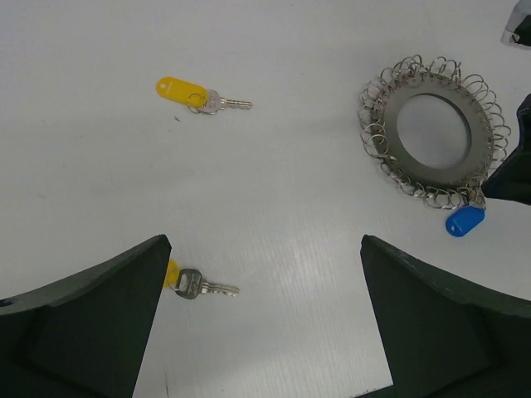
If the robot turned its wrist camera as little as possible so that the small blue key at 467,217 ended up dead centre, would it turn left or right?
Right.

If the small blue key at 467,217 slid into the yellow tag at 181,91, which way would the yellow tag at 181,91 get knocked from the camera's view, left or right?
Left.

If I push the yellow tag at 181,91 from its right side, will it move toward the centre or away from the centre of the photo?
Away from the centre.

